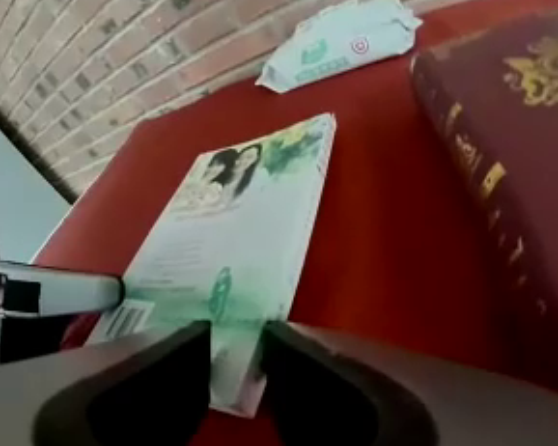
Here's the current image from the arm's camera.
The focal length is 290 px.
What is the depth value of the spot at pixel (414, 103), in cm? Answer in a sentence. The distance from the camera to the spot at pixel (414, 103) is 21.9 centimeters.
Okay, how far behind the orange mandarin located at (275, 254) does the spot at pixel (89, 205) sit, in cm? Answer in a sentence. I can't see the orange mandarin here.
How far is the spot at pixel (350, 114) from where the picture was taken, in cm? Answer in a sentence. The distance from the camera to the spot at pixel (350, 114) is 24.9 centimeters.
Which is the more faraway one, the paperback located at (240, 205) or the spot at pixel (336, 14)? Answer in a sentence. In this photo, of the paperback located at (240, 205) and the spot at pixel (336, 14), the more distant one is the spot at pixel (336, 14).
